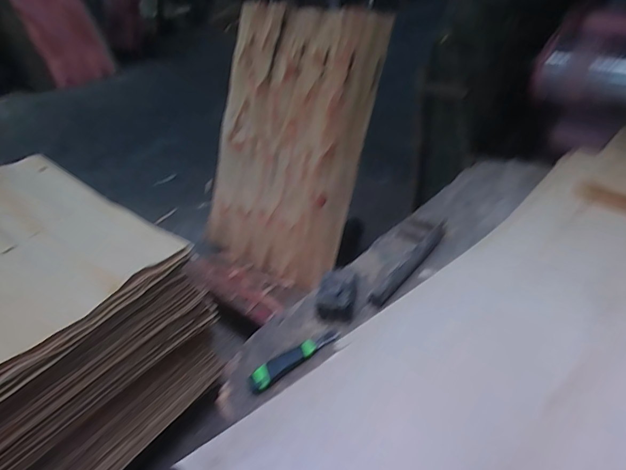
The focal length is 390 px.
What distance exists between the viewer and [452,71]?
119.1 cm

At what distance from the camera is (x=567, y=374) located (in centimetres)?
60.2

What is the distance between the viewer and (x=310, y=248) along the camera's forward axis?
188.6cm

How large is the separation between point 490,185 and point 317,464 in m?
0.950

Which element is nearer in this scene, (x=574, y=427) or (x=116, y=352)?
(x=574, y=427)

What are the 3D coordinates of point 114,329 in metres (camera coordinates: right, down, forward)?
(-0.522, 0.249, 1.023)

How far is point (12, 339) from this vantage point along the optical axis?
4.840ft

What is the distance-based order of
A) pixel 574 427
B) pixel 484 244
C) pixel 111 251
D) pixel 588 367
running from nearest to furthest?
pixel 574 427
pixel 588 367
pixel 484 244
pixel 111 251

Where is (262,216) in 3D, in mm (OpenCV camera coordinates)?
(-258, -94, 1983)

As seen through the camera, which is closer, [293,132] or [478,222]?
[478,222]

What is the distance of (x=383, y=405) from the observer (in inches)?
19.53

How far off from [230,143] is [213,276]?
71.6 centimetres

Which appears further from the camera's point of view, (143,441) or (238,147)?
(238,147)

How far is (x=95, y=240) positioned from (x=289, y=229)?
82.3 centimetres

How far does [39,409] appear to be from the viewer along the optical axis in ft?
3.046

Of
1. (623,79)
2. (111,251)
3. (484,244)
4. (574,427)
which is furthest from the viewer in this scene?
(111,251)

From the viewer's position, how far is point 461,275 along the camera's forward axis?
2.448 ft

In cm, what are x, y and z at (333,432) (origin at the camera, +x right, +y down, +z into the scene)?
(2.4, 23.1, 45.5)

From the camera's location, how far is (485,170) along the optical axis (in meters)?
1.199

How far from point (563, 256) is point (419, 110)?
28.98 inches

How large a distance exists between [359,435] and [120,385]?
89.4cm

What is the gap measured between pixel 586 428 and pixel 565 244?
0.432 metres

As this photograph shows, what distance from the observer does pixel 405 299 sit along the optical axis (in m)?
0.670
